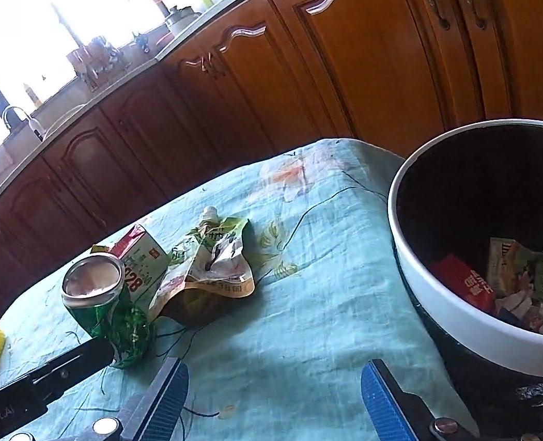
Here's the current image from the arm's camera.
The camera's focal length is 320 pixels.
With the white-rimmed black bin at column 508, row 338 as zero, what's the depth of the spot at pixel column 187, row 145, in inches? About 58.8 inches further away.
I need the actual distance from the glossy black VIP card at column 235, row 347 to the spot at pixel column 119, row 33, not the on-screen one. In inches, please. I can't see the glossy black VIP card here.
